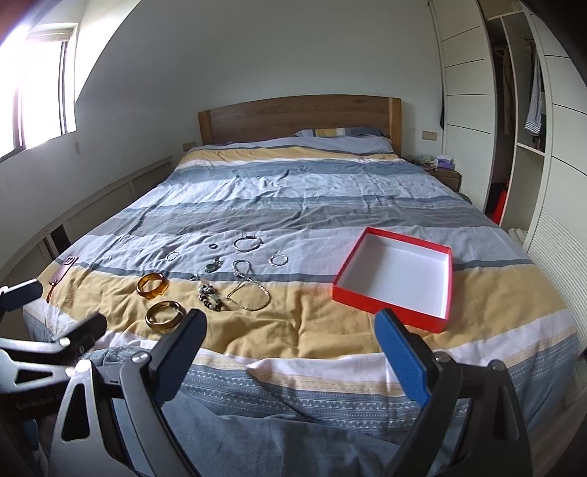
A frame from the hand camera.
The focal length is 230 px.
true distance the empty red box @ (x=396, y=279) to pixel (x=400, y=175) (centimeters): 84.3
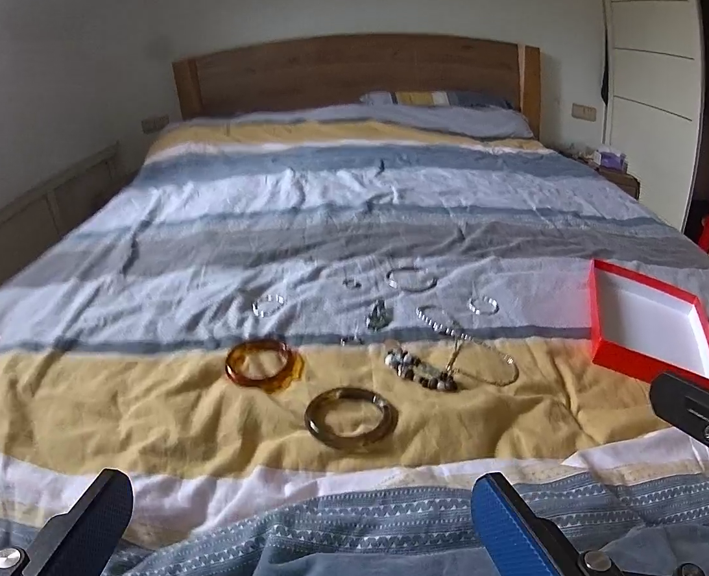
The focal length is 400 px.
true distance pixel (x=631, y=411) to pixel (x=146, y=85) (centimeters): 237.1
